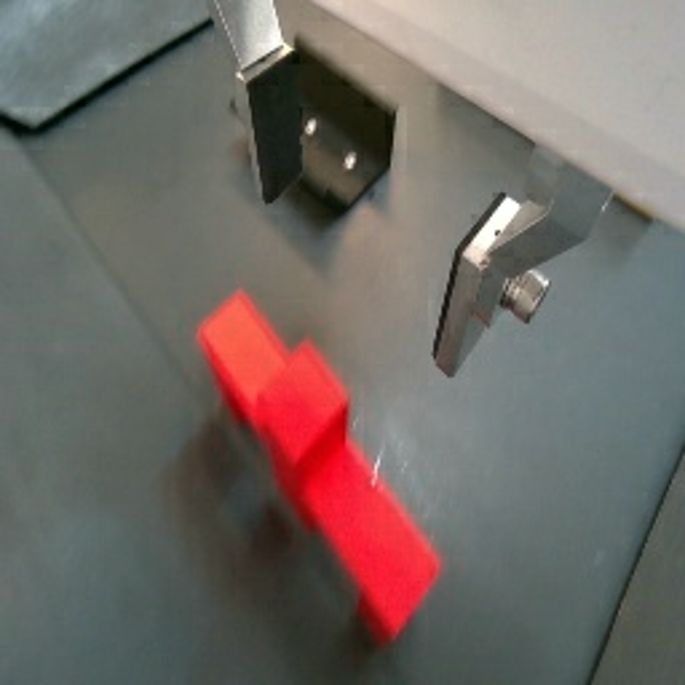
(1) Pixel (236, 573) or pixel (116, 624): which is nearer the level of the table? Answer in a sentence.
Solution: Pixel (236, 573) is lower.
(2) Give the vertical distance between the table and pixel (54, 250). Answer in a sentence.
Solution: Its height is 0.033 meters.
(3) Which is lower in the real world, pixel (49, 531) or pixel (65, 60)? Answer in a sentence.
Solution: It's pixel (65, 60).
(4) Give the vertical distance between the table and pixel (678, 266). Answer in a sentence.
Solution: It's 0.000 meters up.
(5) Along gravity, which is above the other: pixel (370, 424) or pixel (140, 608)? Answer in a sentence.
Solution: Pixel (140, 608) is higher.
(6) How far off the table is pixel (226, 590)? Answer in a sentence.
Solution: It's 0.052 meters up.
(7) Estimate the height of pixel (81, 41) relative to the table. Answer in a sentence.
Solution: It's 0.032 meters up.
